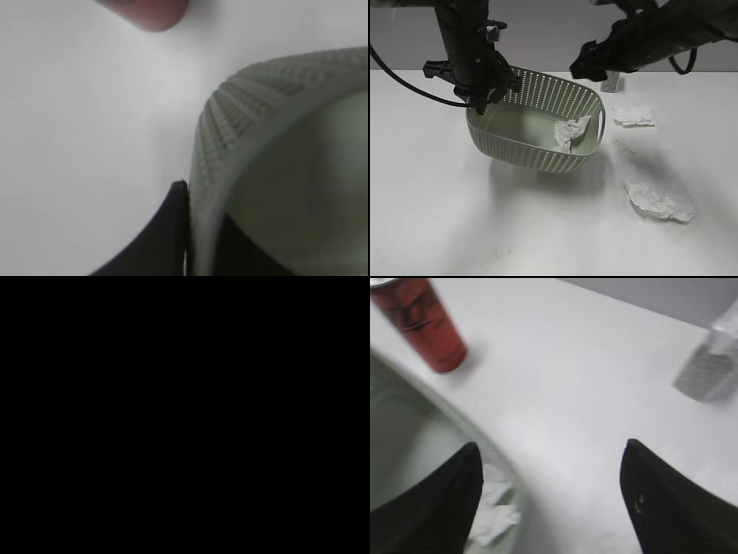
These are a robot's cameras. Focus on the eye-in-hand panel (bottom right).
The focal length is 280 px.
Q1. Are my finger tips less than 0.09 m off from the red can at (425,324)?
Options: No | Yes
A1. No

